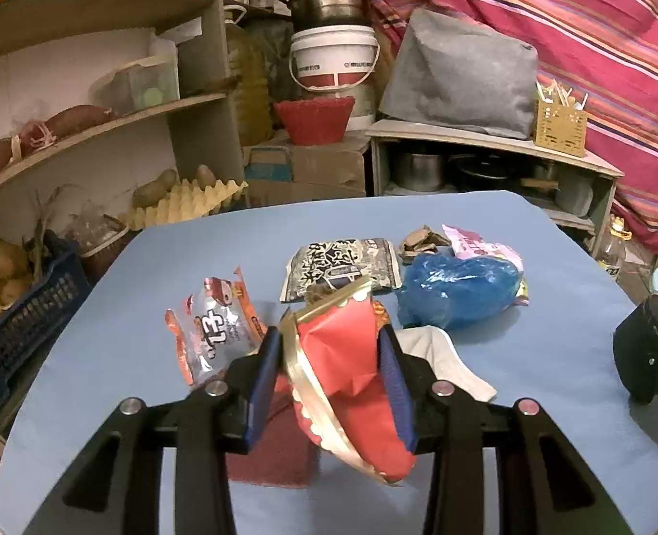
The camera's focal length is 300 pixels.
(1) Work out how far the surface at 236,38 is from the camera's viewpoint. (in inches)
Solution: Approximately 26.4 inches.
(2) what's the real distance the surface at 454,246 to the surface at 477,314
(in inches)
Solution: Approximately 4.8 inches.
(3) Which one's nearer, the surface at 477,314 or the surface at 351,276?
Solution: The surface at 477,314.
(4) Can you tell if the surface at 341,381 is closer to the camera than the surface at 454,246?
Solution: Yes.
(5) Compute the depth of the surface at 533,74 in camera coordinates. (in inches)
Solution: Approximately 21.2 inches.
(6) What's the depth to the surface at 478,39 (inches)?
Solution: Approximately 21.9 inches.
